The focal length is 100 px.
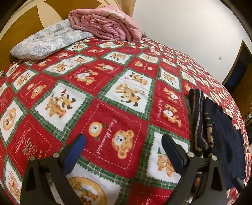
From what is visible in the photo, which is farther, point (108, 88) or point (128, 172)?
point (108, 88)

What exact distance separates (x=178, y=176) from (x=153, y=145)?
0.220 feet

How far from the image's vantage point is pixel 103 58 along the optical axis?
0.276m

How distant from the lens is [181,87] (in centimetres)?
27.1

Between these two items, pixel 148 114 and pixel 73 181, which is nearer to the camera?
pixel 73 181

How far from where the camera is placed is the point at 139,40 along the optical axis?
47.4 centimetres

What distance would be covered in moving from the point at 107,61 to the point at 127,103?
17.5 cm

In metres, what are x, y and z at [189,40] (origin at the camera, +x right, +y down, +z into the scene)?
(1.233, -1.261, 1.143)

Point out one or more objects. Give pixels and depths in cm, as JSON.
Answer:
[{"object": "bedspread", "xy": [110, 88], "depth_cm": 17.9}]

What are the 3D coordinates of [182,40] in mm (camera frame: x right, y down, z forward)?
(1104, -1233, 1204)

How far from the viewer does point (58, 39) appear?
0.258 metres

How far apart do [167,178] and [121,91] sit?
167 millimetres

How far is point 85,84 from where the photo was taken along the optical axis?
17.2 centimetres

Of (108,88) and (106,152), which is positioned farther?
(108,88)

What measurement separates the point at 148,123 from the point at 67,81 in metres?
0.168

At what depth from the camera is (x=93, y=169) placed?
0.294 feet

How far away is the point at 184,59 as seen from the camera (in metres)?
0.660

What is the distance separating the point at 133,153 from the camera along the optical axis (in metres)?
0.112
